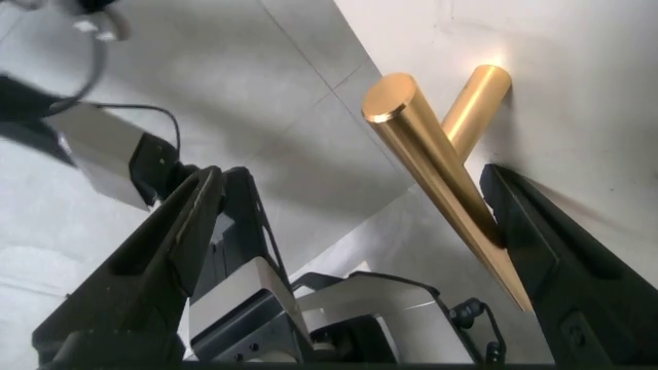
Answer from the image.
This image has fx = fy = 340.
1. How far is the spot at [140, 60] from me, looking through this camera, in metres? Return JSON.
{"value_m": 0.569}
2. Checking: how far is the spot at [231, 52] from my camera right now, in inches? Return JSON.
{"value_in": 22.9}
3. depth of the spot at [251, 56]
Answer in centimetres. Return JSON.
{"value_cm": 59.3}
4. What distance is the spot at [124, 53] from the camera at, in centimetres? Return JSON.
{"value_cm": 55.8}
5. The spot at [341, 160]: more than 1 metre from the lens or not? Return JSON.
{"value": false}
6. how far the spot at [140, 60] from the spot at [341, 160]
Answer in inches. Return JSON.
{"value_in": 17.6}
